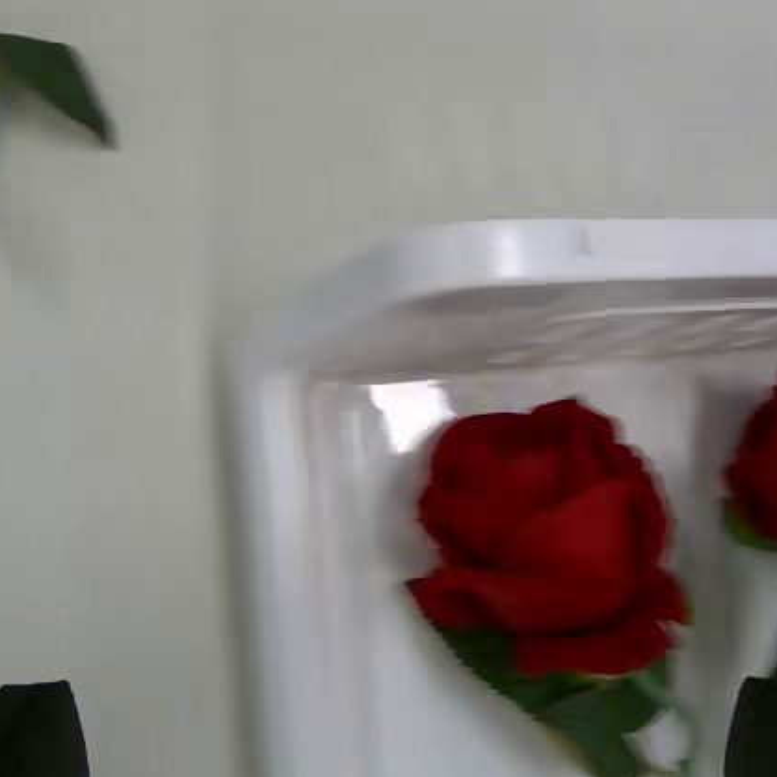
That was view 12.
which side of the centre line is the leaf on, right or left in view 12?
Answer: left
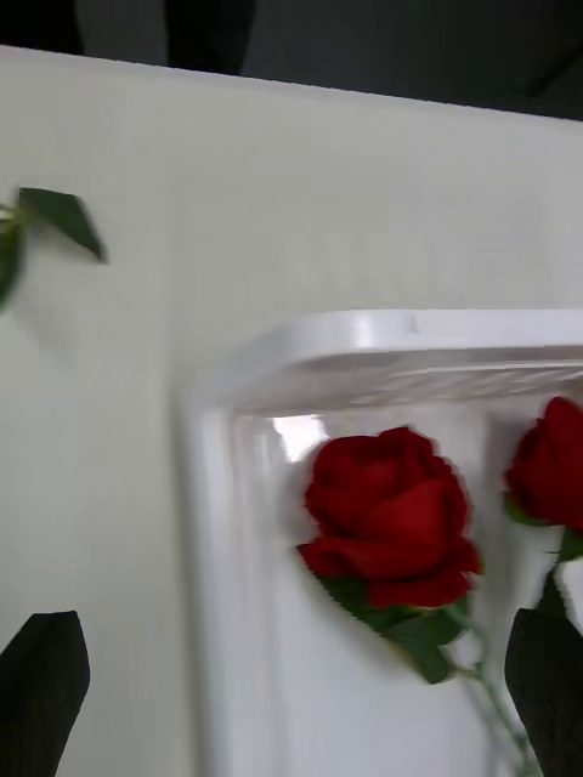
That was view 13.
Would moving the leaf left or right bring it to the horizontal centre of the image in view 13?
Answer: right
